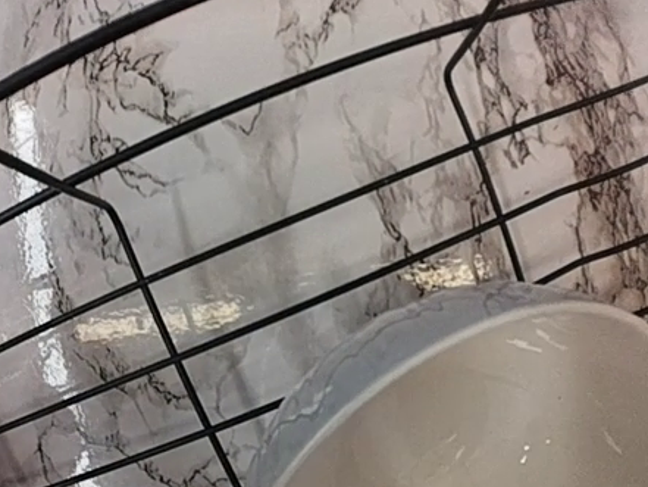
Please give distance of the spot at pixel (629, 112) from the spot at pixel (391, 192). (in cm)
12.3 cm
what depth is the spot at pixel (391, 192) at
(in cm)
18.4 cm
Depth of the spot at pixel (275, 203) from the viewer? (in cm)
18.0 cm
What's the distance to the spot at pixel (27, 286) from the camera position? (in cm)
16.9 cm
